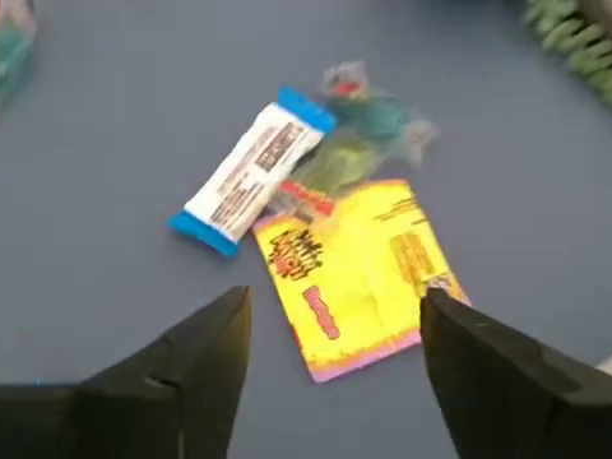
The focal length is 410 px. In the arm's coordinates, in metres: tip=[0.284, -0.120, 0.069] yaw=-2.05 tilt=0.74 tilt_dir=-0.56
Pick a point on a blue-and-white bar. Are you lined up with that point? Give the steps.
Blue-and-white bar: pixel (254, 166)
Spot straight below the gripper: (313, 338)
Gap right in the image ≈ -0.028 m
Gap up in the image ≈ 0.077 m
Image right, in the arm's axes = (cos(yaw), sin(yaw)) = (cos(-2.05), sin(-2.05)) = (-0.461, -0.887)
Image up, in the arm's axes = (-sin(yaw), cos(yaw)) = (0.887, -0.461)
Move = gap right * image right + gap up * image up = -0.028 * (-0.461, -0.887) + 0.077 * (0.887, -0.461) = (0.081, -0.011) m
Goal = tip + move = (0.284, -0.120) + (0.081, -0.011) = (0.365, -0.131) m
Length of the move = sqrt(0.081^2 + (-0.011)^2) = 0.082 m
Lined up (within 0.02 m)? 0.082 >= 0.02, so no
